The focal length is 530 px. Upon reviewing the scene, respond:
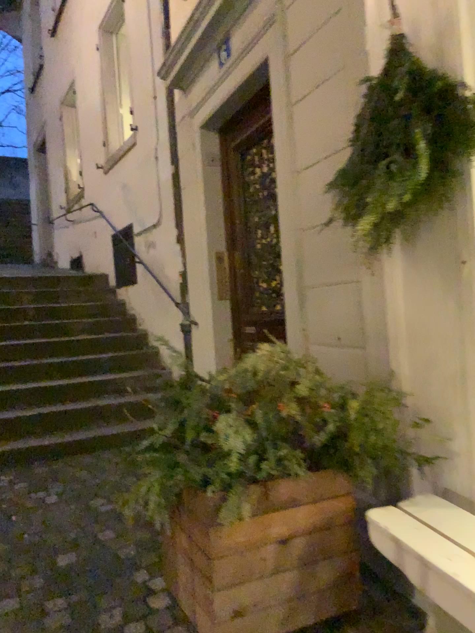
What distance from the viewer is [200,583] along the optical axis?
158cm

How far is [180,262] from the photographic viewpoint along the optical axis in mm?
4012

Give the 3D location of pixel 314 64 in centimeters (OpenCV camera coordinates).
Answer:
(33, -103, 222)

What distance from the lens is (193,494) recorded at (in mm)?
1695

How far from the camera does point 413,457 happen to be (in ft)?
5.79

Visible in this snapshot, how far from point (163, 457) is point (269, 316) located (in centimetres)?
172

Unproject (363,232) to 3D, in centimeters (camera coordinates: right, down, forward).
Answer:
(39, -24, 163)

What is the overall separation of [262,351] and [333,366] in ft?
2.30

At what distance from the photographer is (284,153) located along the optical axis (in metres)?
2.48

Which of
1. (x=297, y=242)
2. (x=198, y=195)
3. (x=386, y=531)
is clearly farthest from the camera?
(x=198, y=195)

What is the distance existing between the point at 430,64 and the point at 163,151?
2.74 m

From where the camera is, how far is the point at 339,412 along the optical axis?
1.71m

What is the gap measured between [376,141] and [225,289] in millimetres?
2005

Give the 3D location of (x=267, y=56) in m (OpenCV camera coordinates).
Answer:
(0.15, -1.24, 2.58)

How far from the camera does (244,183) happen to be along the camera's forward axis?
10.8 ft

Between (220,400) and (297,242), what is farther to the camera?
(297,242)

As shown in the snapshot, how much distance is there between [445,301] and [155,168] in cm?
331

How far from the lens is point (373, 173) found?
1.59m

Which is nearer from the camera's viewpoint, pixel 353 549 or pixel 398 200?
pixel 398 200

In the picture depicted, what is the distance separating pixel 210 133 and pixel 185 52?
0.53m

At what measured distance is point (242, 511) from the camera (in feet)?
5.20

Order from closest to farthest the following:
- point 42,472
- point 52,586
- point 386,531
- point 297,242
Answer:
point 386,531 < point 52,586 < point 297,242 < point 42,472

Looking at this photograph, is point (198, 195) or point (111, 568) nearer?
point (111, 568)
